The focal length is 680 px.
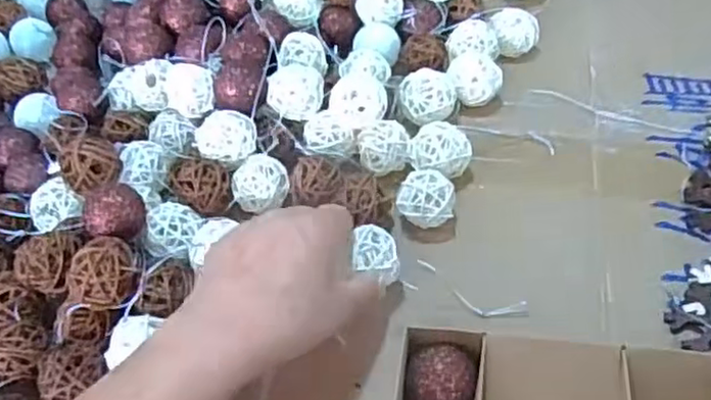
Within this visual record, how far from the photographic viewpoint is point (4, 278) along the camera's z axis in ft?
1.368

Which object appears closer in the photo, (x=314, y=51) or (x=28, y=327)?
(x=28, y=327)

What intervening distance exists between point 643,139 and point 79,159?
0.390m

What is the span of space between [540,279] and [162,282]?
230 millimetres

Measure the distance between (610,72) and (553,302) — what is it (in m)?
0.223

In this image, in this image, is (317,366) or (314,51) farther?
(314,51)

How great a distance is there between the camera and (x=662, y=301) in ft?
1.341

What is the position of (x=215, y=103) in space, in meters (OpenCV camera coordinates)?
(-0.100, -0.069, 0.489)

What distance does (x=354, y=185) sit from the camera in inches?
17.16

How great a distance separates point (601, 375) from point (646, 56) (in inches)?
12.28

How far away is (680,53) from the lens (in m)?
0.551

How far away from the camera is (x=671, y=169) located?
1.546 feet

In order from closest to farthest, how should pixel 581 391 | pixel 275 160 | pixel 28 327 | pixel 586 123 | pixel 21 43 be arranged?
pixel 581 391
pixel 28 327
pixel 275 160
pixel 586 123
pixel 21 43

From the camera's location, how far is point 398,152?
0.470 meters

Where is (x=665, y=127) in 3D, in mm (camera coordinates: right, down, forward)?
(226, -53, 498)

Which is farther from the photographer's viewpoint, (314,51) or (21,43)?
(21,43)

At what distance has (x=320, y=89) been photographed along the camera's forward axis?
0.480 metres

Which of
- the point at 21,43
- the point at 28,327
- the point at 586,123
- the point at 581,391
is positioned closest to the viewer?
the point at 581,391

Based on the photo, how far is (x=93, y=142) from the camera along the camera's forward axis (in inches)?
17.99

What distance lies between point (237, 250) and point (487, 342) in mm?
138

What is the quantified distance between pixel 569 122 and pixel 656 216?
0.099 metres

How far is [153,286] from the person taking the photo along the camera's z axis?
39.9 centimetres

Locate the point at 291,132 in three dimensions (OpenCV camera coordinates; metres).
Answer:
(-0.045, -0.048, 0.484)
